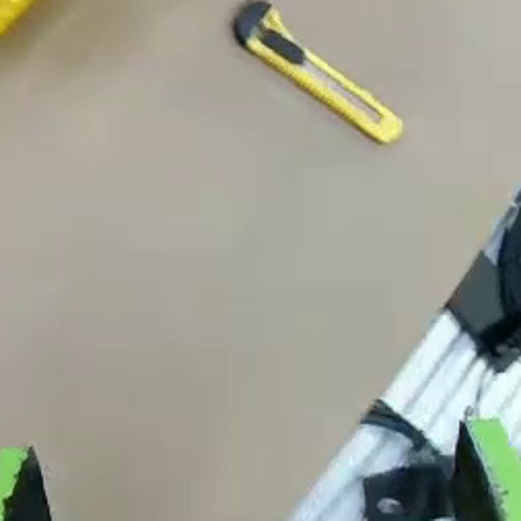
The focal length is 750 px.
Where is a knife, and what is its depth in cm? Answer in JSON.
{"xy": [318, 71], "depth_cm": 52.1}
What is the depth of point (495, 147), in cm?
54.6
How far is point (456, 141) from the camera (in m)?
0.54
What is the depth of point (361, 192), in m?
0.53
